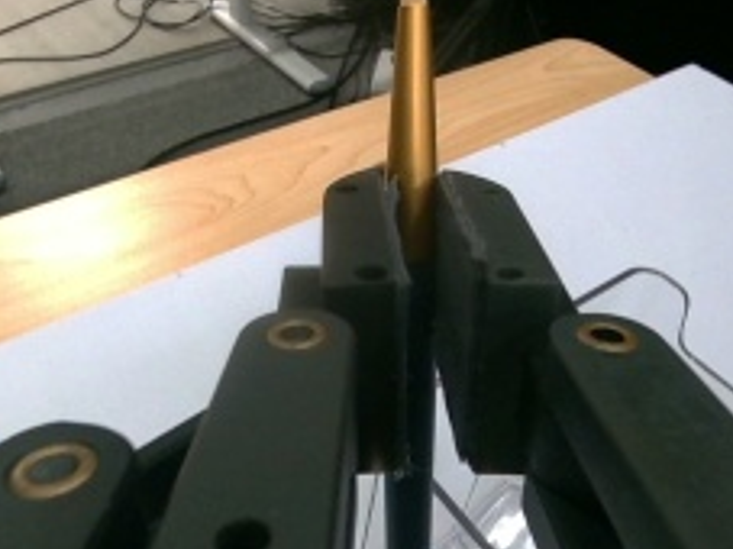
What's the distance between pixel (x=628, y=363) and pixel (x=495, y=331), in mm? 17 millimeters
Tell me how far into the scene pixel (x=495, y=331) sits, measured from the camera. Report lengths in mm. 87 millimeters
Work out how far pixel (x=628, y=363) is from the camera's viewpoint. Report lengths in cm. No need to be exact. 8 centimeters
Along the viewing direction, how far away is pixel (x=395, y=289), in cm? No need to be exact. 9 centimeters
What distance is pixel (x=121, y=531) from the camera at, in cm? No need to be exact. 6 centimeters
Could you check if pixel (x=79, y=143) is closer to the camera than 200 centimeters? yes
